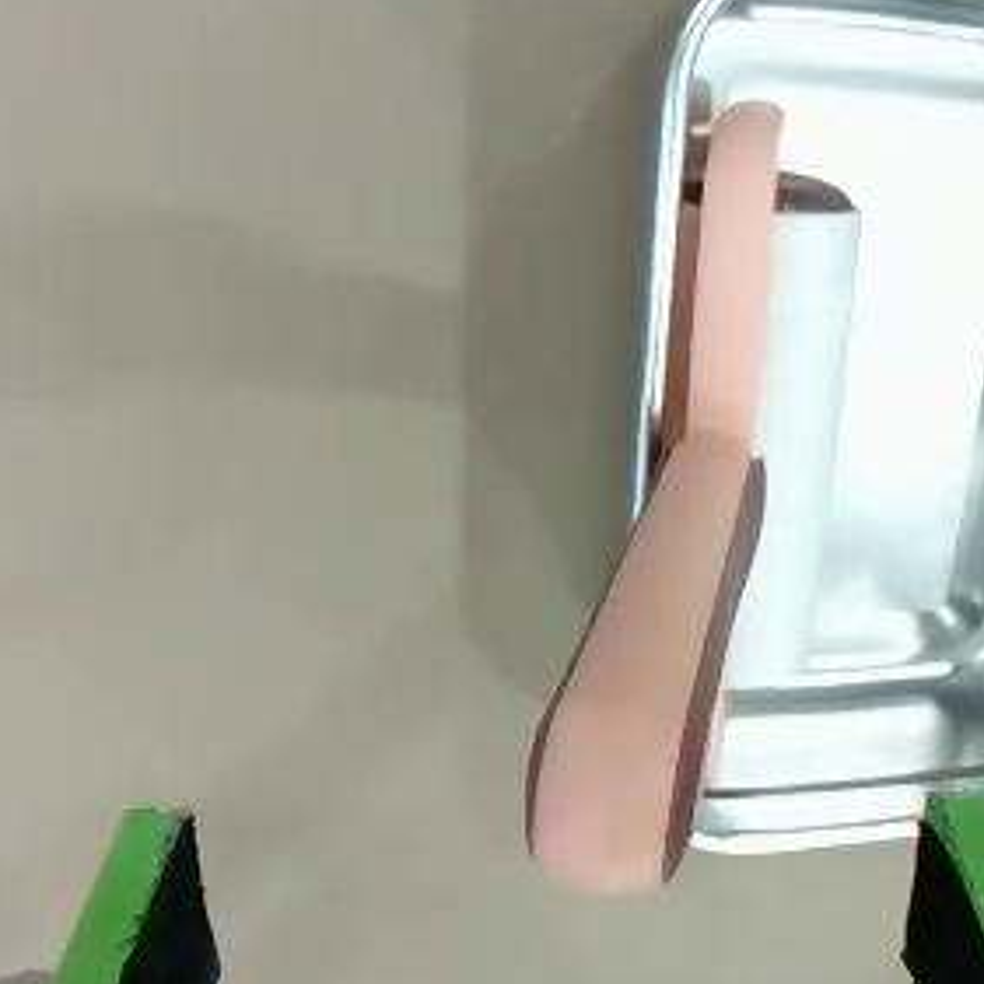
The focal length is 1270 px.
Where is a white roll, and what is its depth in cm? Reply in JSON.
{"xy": [817, 225], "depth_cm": 23.2}
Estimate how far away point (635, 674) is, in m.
0.144
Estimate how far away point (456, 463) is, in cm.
28.6
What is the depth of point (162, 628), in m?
0.289
